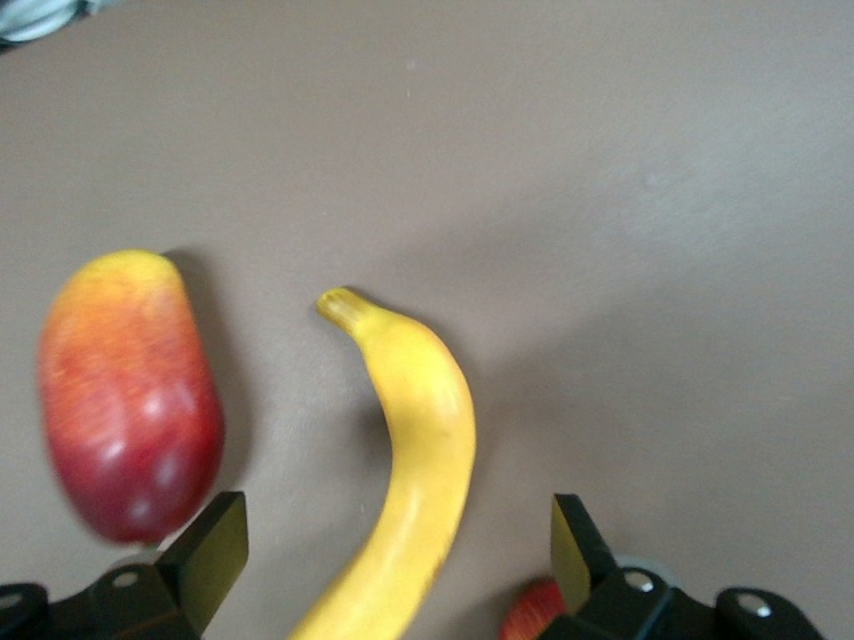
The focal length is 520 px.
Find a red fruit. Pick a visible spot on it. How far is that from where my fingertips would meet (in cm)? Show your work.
Where the fingertips would meet: pixel (398, 521), depth ≈ 16.4 cm
Red fruit: pixel (131, 412), depth ≈ 19.2 cm
Ahead = object depth − fingertip depth = 19.2 − 16.4 = 2.8 cm
Right of the fingertips ≈ -10.2 cm
Down from the fingertips ≈ -3.0 cm
Straight-line distance = √(ahead² + right² + down²) = √(2.8² + (-10.2)² + (-3.0)²) = 11.0 cm
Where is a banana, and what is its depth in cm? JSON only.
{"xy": [375, 599], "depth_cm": 20.6}
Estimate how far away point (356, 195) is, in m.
0.25
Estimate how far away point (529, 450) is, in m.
0.25
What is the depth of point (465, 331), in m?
0.25
